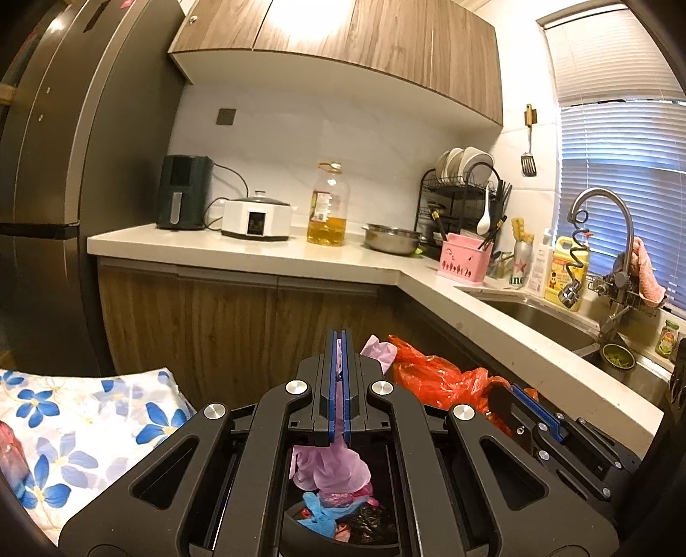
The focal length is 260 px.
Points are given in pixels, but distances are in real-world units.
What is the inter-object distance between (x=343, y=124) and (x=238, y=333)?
1048mm

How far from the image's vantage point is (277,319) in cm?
72.4

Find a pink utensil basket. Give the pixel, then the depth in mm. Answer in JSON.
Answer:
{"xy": [464, 256], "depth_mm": 710}

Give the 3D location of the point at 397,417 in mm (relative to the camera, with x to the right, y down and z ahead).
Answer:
(17, 42, 66)

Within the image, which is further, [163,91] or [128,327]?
[163,91]

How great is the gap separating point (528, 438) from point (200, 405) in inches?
37.74

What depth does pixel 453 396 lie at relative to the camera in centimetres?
14.2

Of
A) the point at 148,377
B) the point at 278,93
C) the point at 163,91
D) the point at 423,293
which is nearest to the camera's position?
the point at 148,377

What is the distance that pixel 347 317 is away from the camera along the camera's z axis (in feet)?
2.534

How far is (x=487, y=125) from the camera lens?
100.5 cm

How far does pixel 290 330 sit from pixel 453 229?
0.785 m

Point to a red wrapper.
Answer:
(10, 454)

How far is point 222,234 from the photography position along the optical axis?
2.969 ft

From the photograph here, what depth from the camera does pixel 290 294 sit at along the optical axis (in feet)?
2.348

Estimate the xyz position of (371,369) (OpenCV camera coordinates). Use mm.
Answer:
(12, 37, 95)

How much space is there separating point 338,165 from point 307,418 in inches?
41.46

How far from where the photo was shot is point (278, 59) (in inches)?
29.29

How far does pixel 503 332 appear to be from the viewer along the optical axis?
0.345 m

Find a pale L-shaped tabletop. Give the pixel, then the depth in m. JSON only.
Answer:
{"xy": [266, 253], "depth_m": 0.692}

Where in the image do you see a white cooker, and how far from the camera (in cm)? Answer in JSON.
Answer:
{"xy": [257, 218], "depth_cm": 85.8}

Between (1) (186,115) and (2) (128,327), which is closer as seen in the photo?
(2) (128,327)

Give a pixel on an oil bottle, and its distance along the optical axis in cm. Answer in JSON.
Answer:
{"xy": [327, 205], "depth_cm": 99.9}
